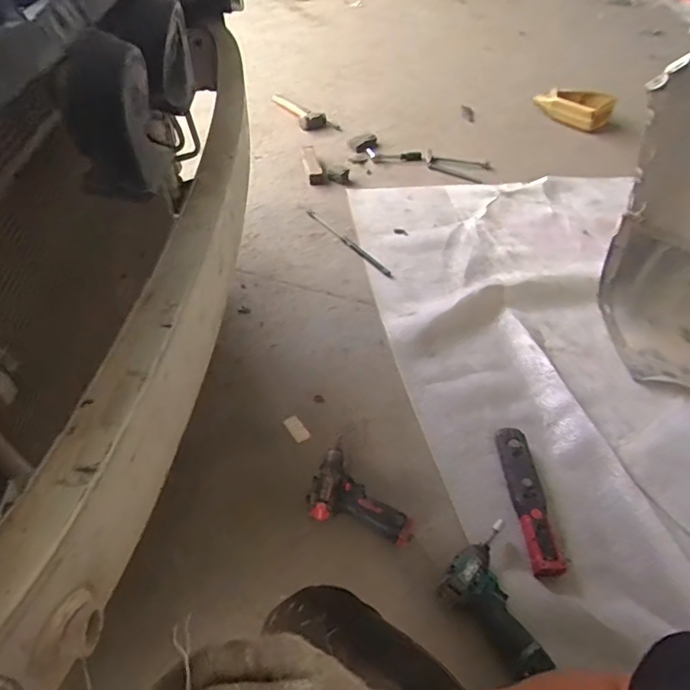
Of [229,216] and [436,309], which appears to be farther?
[436,309]

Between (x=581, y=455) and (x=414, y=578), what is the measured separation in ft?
1.470

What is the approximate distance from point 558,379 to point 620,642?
537mm

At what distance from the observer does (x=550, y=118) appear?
89.63 inches

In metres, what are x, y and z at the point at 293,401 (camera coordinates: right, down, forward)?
(-0.116, 0.127, 1.109)

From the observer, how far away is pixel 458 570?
0.841m

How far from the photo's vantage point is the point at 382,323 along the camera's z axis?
1298 millimetres

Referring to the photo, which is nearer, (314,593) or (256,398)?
(314,593)

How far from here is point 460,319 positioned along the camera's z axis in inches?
53.39

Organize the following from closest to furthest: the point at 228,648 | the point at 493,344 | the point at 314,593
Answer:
the point at 228,648, the point at 314,593, the point at 493,344

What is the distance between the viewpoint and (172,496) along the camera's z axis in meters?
0.966

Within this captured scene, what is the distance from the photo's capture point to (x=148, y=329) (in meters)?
0.397

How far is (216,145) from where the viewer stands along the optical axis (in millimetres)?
614

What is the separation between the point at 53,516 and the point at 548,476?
961mm

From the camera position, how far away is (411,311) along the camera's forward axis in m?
1.329

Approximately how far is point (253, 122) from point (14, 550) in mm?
2021

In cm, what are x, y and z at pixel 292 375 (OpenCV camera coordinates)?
(-12.4, 7.1, 116.5)

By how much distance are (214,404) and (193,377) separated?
2.105 ft

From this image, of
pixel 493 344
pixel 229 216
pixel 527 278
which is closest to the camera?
pixel 229 216

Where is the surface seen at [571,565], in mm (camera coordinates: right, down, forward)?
(407, 398, 888)

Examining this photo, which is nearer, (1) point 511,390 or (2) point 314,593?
(2) point 314,593

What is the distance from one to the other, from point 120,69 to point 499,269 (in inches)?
54.72

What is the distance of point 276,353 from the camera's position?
1201 mm
